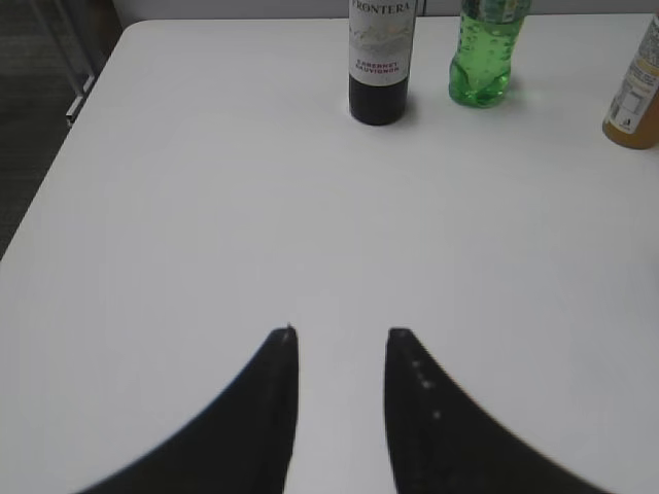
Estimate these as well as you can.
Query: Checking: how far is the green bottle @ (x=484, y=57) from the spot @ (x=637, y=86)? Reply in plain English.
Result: Straight-line distance, the green bottle @ (x=484, y=57) to the spot @ (x=637, y=86): 6 inches.
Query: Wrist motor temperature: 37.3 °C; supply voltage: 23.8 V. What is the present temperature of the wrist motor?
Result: 37.3 °C
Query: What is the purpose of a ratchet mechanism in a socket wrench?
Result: It allows the wrench to turn a fastener in one direction while the handle swings back freely in the other.
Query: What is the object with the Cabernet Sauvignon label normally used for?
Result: Storing and pouring wine
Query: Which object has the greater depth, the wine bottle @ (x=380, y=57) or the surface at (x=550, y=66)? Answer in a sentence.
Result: Out of the wine bottle @ (x=380, y=57) and the surface at (x=550, y=66), the one further from the camera is the surface at (x=550, y=66).
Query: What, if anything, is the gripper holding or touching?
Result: The gripper is not holding or touching anything.
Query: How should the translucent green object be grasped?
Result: Gently, to avoid crushing it
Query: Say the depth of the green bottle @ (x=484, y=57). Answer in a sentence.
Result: The distance between the lens and the green bottle @ (x=484, y=57) is 21 inches.
